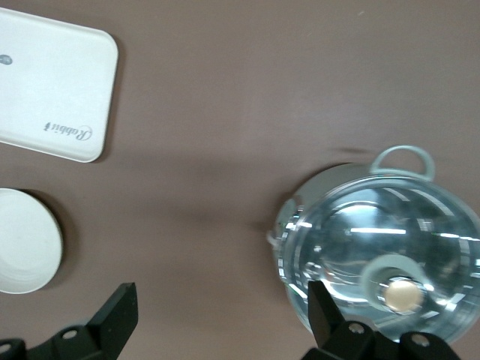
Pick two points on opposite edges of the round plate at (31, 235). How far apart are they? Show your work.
Real size ≈ 18.2 cm
Edges: (31, 196), (31, 291)
Apparent size = 291 − 196 = 95 px
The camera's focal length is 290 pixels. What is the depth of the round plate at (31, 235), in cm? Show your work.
Distance = focal length × real size / apparent size = 290 × 18.2 / 95 = 55.6 cm
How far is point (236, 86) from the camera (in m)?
0.47
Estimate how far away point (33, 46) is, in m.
0.48
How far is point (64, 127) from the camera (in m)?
0.50
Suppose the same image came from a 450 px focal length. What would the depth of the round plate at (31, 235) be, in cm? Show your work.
Distance = focal length × real size / apparent size = 450 × 18.2 / 95 = 86.2 cm
